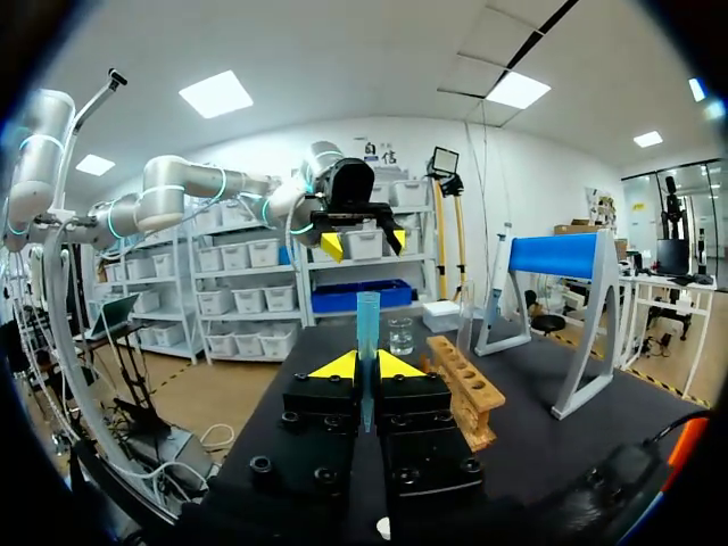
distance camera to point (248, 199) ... 29.4 in
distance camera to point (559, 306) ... 84.6 in
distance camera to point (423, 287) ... 101.6 in
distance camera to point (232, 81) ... 53.4 in
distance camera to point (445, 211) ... 98.8 in
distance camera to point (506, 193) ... 103.1 in
